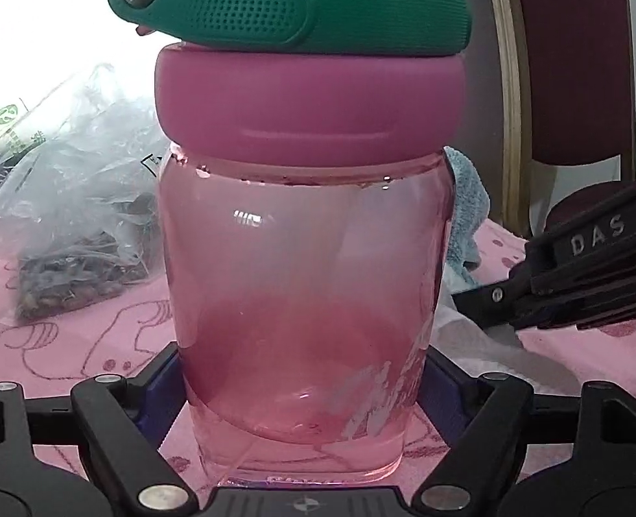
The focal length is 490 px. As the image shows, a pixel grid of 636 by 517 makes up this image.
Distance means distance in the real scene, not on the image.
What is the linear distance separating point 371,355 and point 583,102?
555mm

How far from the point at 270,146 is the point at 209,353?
1.95 inches

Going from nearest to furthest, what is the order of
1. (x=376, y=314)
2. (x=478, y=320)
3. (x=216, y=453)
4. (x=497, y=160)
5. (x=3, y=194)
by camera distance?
(x=376, y=314)
(x=216, y=453)
(x=478, y=320)
(x=3, y=194)
(x=497, y=160)

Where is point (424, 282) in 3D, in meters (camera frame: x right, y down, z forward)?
(0.023, 0.005, 0.102)

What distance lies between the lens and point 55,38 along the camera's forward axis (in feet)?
1.31

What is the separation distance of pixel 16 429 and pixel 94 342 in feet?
0.49

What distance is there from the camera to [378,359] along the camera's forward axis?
0.10m

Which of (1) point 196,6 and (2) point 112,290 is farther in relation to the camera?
(2) point 112,290

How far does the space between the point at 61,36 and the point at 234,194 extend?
0.46 meters

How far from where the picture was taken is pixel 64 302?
9.02 inches

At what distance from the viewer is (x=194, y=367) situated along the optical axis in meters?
0.11

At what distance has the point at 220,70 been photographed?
7.4 cm

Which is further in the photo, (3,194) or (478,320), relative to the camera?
(3,194)

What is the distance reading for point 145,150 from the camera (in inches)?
12.42

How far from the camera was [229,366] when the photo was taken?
0.338ft

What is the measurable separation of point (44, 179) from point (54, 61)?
0.24 m

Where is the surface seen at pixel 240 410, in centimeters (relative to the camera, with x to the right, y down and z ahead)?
(-1.8, 3.6, 10.8)

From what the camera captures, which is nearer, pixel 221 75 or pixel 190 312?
pixel 221 75

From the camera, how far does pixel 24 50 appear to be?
1.262 ft

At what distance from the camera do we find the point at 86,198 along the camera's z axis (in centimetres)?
26.1

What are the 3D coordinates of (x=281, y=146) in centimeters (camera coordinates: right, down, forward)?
(-0.6, -1.9, 7.8)

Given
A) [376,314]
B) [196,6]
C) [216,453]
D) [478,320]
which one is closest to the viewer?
[196,6]

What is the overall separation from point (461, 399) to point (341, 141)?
64 mm
